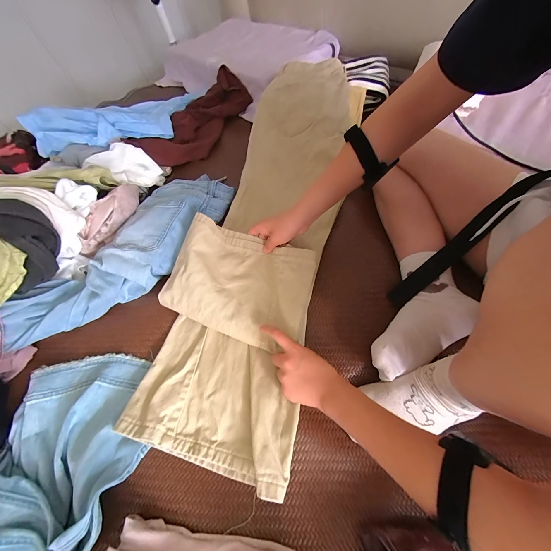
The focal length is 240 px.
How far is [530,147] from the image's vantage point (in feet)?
1.603

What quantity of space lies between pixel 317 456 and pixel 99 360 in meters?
0.399

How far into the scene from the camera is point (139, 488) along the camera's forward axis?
324 mm

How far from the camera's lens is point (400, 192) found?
19.10 inches

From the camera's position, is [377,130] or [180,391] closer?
[377,130]

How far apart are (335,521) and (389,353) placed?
8.64 inches

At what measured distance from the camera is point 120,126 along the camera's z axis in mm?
636

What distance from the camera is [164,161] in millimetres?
671

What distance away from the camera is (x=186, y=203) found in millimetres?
500

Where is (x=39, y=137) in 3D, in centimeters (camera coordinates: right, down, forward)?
(-59.2, -34.7, 59.2)

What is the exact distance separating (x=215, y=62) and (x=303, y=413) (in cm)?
112.9

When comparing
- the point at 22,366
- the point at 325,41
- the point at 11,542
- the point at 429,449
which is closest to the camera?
the point at 429,449

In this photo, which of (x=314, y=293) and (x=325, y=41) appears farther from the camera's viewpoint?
(x=325, y=41)

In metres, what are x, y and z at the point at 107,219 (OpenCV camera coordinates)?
(-0.360, -0.120, 0.506)

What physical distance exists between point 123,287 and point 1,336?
21.8cm

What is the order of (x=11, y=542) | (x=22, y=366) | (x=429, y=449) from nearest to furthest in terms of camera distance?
(x=429, y=449) < (x=11, y=542) < (x=22, y=366)

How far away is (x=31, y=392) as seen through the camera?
0.393m

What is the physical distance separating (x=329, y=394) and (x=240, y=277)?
245mm

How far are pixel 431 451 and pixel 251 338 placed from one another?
264mm

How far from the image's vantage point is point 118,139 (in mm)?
653

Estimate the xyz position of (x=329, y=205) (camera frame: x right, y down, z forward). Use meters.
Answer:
(0.092, -0.118, 0.398)

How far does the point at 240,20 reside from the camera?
979 millimetres

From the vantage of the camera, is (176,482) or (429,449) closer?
(429,449)
